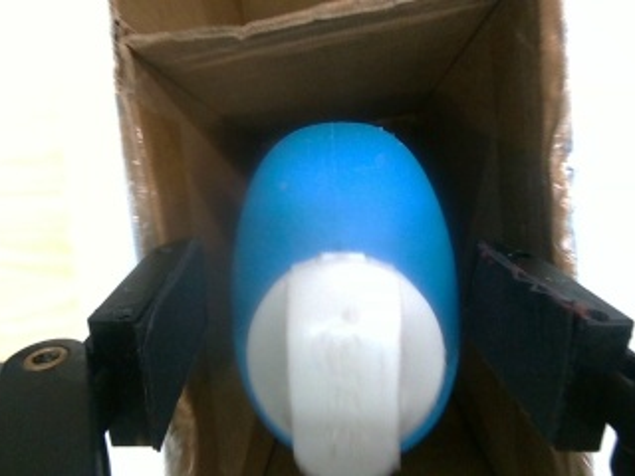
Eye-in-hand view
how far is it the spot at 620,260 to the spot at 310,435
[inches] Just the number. 9.4
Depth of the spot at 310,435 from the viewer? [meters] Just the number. 0.072
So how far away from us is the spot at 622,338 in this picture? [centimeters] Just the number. 6.7
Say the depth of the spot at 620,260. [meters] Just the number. 0.243
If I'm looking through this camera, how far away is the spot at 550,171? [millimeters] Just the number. 102
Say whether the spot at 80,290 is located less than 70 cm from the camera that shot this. Yes
